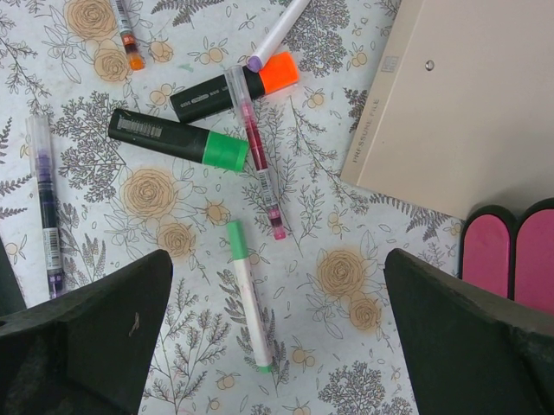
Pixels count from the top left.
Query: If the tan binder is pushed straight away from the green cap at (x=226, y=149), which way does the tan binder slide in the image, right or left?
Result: Right
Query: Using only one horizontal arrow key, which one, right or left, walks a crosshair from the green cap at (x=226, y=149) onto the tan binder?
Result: Right
